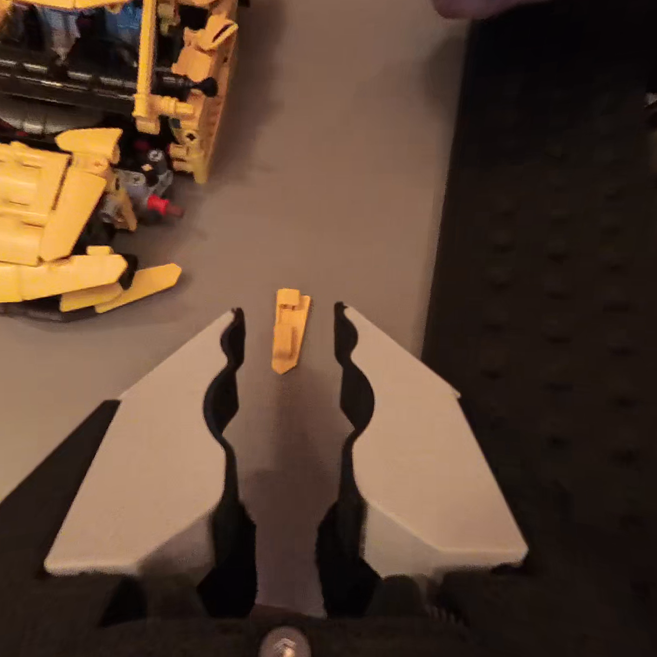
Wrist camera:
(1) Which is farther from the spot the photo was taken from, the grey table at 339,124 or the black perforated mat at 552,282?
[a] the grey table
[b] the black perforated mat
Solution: a
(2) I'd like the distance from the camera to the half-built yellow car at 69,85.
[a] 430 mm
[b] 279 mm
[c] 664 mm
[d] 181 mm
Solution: d
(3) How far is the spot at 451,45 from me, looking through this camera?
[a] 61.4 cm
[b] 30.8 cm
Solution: b
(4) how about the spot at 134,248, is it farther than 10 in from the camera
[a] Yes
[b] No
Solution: b
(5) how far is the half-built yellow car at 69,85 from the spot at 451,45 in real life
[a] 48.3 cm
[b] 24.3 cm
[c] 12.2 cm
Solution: b
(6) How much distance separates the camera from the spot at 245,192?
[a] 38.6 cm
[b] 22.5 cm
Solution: b
